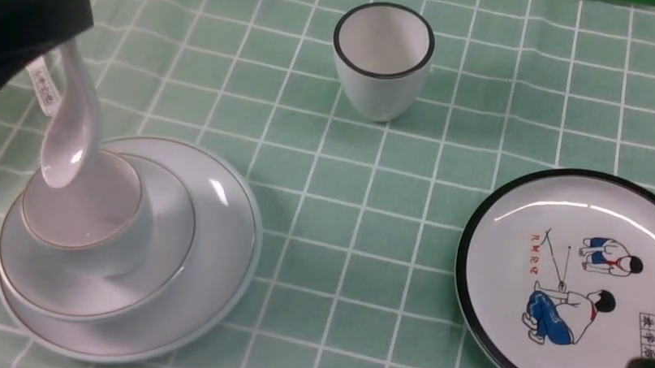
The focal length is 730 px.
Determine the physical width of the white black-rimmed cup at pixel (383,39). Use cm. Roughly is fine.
I'd put it at 7 cm.
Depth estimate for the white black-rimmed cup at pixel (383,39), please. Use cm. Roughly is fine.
59 cm.
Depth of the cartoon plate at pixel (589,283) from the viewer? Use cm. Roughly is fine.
Close to 55 cm.
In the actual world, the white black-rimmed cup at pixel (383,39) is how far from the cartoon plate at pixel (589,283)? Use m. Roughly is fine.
Close to 0.25 m.
